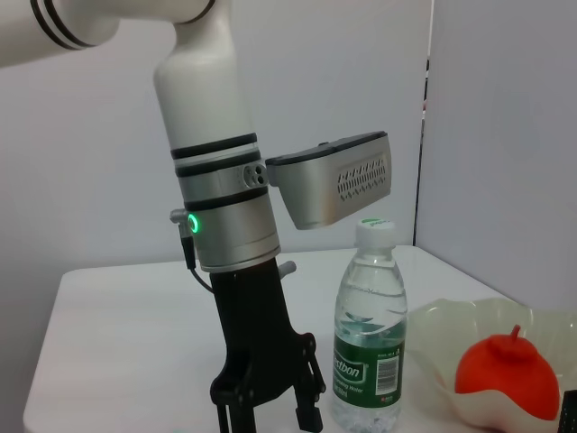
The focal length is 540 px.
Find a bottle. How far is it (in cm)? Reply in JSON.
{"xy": [365, 334], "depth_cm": 44.0}
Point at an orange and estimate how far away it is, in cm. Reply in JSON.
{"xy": [506, 378], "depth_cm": 46.4}
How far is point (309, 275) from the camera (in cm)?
84.3
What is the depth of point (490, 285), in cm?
80.9
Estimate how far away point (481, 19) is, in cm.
79.5
